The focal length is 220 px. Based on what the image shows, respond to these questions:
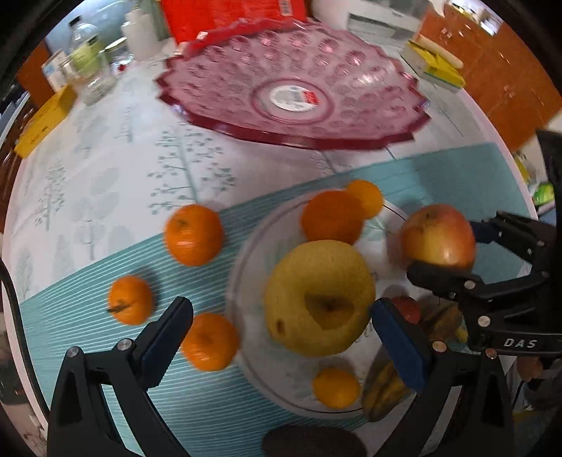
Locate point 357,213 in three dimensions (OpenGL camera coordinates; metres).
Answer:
(0.055, 0.017, -0.146)

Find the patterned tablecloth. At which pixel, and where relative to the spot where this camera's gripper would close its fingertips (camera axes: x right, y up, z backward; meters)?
[105,176], offset (-0.200, 0.106, -0.050)

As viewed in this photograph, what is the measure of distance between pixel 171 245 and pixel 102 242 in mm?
105

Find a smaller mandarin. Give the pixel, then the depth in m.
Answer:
(336,387), 0.120 m

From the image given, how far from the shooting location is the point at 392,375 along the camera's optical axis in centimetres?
11.9

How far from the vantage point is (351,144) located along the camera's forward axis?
12.2 centimetres

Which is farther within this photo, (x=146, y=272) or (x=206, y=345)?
(x=146, y=272)

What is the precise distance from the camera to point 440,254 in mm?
111

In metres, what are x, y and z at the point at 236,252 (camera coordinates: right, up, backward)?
(-0.034, -0.011, -0.168)

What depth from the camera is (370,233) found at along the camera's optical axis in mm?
180

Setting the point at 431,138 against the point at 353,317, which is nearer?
the point at 353,317

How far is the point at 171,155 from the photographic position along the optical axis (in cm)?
19.1

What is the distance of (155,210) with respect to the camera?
0.174 metres

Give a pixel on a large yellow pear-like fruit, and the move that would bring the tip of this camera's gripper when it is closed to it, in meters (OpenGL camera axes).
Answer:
(318, 297), offset (0.021, 0.003, 0.020)

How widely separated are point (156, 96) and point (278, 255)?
0.914 feet

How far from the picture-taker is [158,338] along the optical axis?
0.237 ft

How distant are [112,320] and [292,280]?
0.170 meters

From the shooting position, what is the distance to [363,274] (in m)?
0.112

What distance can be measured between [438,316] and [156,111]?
37.2cm

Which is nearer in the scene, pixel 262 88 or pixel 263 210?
pixel 263 210
